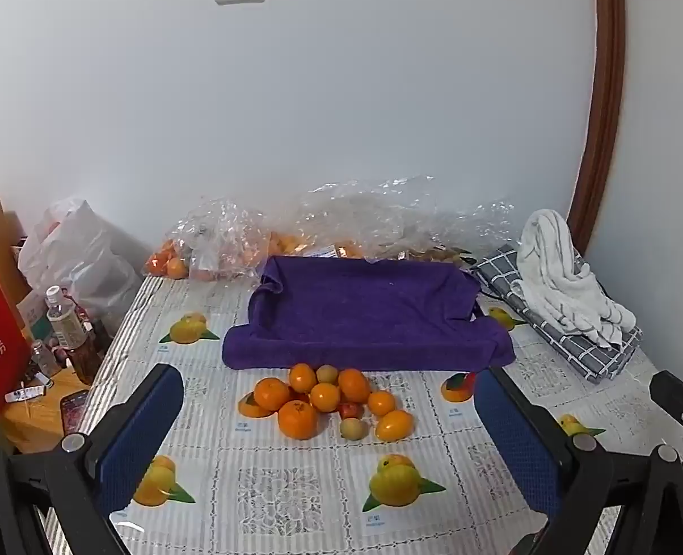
Out of the surface at (259, 168) and the surface at (83, 420), closest to the camera is the surface at (83, 420).
The estimated depth of the surface at (584, 148) from the camera is 0.656 m.
Ranking the surface at (443, 156) and the surface at (124, 349) by depth, the farther comes out as the surface at (443, 156).
Relative to the camera, the surface at (565, 314) sits at a depth of 0.476 m.
The z-distance from the camera to the surface at (496, 248) is 0.651 m.
The real-world distance between the surface at (565, 314) and the surface at (124, 349) is approximately 0.669 m.
The estimated distance from the surface at (443, 156) to the surface at (259, 168) is 0.361 m.
